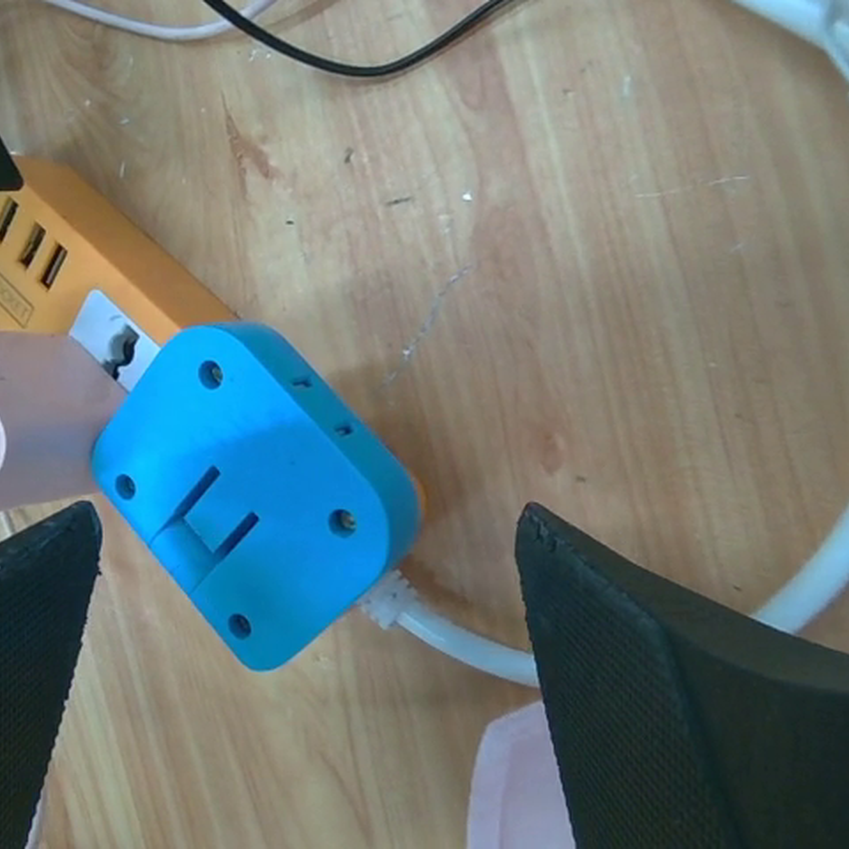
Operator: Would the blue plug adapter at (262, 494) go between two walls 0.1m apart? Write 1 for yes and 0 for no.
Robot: 1
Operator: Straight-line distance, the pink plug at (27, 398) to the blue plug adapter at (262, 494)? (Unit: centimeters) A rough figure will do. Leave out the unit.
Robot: 6
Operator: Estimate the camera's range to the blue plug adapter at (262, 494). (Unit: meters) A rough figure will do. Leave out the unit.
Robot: 0.15
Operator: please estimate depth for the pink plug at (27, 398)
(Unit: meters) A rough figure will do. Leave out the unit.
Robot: 0.16
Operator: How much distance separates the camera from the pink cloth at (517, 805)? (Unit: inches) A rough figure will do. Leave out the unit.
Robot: 7
